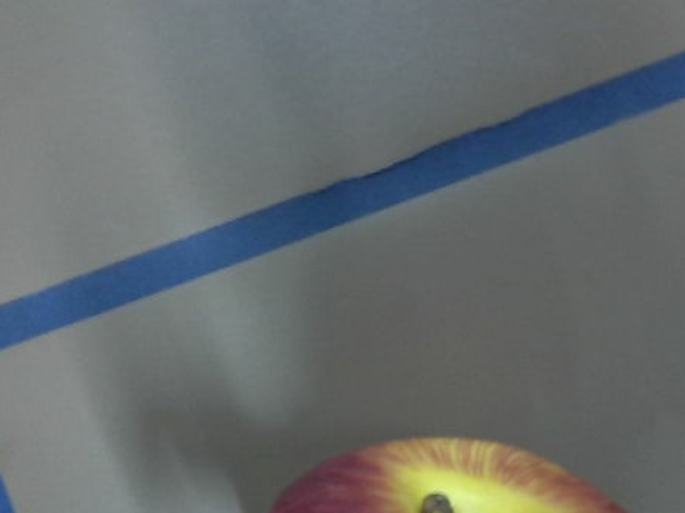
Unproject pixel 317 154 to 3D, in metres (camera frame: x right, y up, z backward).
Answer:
(-0.006, 0.023, -0.165)

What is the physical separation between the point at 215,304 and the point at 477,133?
72mm

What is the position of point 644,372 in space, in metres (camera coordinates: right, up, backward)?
(0.069, -0.027, -0.160)

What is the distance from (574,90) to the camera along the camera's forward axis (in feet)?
0.527

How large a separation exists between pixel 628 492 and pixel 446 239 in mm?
72

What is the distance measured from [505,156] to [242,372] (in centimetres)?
7.8

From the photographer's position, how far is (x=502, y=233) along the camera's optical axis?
0.532 feet

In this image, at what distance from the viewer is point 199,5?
6.57 inches

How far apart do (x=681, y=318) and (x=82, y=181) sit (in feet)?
0.462

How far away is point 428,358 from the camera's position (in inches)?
6.43

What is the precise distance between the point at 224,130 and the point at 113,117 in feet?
0.084

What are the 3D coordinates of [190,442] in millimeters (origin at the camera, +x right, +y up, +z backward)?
(-35, -44, -167)

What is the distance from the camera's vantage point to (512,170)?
16.2 centimetres

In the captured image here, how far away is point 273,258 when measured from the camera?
166 millimetres

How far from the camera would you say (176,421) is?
167 mm

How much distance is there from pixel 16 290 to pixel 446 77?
110mm

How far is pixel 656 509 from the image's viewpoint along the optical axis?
15.9 cm

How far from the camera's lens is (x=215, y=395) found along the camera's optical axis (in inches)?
6.57
